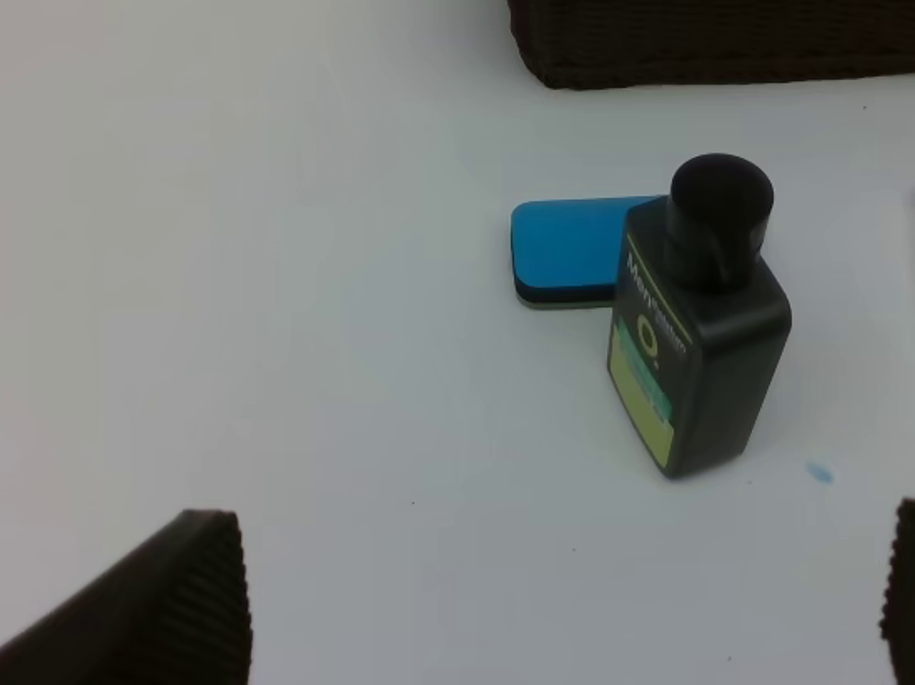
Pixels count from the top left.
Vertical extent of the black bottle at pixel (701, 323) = 0.14 meters
